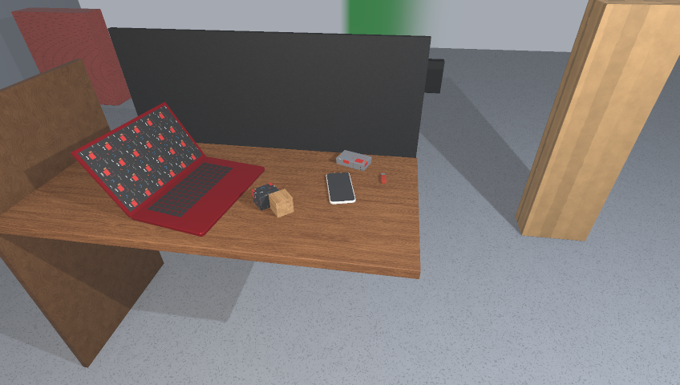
**Question:** Less than 300 cm from the camera: is that where the phone seen at [340, 188] is? Return a boolean.
**Answer:** true

**Question:** I'd like to know the distance between the phone seen at [340, 188] and the cube seen at [281, 203]. Give it in centimetres. Tell me briefly.
**Answer:** About 20.3 cm.

**Question:** How long would a straight line from pixel [340, 192] to the box seen at [354, 160] be? Give it in centimetres. Answer in a sentence.
**Answer:** They're about 16.0 cm apart.

**Question:** Tell me how far into the scene the cube seen at [281, 203] sits, measured from the camera. Give it in centimetres. Tell me briefly.
**Answer:** Looks like 100.1 cm.

**Question:** Which of these is closer to the viewer: pixel [340, 192] or pixel [161, 317]? Answer in a sentence.
**Answer:** Pixel [340, 192] is the nearer one.

**Question:** Is the distance from the camera to pixel [347, 136] greater than the distance to pixel [177, 131]? Return a boolean.
**Answer:** true

